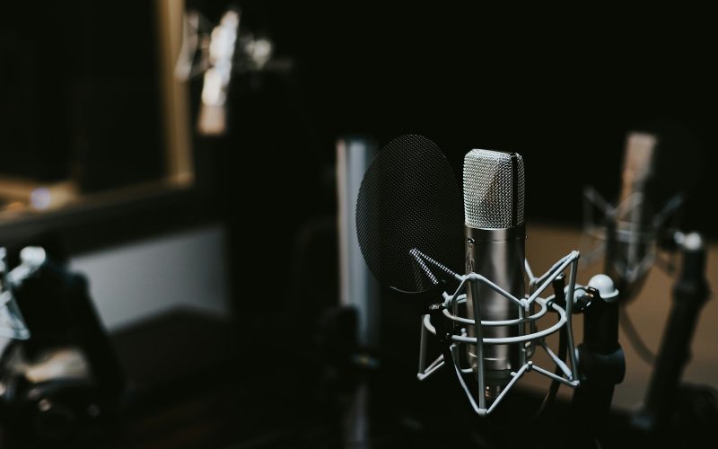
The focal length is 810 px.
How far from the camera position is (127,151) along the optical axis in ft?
10.1

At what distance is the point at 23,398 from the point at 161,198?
158 cm

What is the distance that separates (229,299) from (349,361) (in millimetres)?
1737

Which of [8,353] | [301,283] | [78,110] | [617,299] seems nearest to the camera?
[617,299]

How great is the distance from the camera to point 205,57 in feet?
7.85

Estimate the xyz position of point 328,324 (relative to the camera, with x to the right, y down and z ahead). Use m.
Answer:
(-0.06, 0.21, 1.71)

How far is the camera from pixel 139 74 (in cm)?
310

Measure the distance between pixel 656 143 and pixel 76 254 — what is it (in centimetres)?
194

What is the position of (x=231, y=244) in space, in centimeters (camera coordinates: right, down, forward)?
(-51, 8, 324)

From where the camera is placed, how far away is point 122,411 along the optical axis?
1710 millimetres

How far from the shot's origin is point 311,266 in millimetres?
2350

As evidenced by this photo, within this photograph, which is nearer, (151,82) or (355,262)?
(355,262)

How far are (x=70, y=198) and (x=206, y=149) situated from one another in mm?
574

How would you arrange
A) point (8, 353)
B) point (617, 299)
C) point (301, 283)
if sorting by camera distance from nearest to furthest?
point (617, 299) → point (8, 353) → point (301, 283)

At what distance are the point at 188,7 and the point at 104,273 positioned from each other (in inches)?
41.1

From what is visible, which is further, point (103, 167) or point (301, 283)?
point (103, 167)

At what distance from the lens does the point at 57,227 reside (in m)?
2.67

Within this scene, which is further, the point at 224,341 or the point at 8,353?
the point at 224,341

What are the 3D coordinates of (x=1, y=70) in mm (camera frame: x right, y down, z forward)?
(-1184, -510, 2668)

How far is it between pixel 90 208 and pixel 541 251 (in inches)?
65.2

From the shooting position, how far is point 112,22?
117 inches

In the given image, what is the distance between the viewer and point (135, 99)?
3098 mm

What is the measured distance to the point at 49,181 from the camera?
9.20 feet
